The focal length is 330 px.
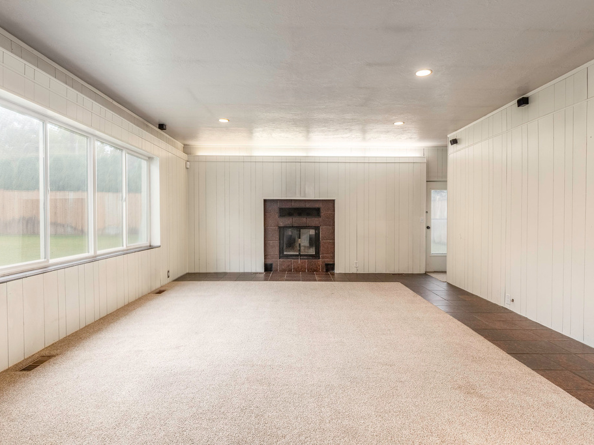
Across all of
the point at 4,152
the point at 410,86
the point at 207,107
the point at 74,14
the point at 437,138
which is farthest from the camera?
the point at 437,138

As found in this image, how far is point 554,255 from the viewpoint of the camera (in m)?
3.39

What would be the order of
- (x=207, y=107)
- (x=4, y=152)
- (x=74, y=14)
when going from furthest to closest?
1. (x=207, y=107)
2. (x=4, y=152)
3. (x=74, y=14)

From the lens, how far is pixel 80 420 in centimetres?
190

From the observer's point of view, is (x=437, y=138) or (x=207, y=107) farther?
(x=437, y=138)

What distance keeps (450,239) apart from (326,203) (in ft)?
8.35

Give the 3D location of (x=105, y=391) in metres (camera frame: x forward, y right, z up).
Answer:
(2.21, -1.28, -1.13)

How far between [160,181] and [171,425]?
14.4 ft

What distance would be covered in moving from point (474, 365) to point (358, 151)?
5166 mm

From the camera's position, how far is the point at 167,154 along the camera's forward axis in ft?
19.2

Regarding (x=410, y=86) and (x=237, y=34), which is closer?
(x=237, y=34)

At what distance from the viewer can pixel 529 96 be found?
149 inches

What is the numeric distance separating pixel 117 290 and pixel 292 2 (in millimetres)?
3802

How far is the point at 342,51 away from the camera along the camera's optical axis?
2.83 meters

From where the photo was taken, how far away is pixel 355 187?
6959mm

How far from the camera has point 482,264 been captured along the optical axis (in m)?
4.74

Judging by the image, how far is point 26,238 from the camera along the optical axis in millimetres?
2966

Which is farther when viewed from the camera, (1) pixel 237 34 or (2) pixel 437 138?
(2) pixel 437 138

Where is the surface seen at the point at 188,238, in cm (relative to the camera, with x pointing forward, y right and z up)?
(696, -230, -33)

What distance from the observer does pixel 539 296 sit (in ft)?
11.8

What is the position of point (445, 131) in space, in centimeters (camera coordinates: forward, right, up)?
(564, 256, 156)

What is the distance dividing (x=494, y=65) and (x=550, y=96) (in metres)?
0.94

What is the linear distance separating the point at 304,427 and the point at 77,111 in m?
3.62
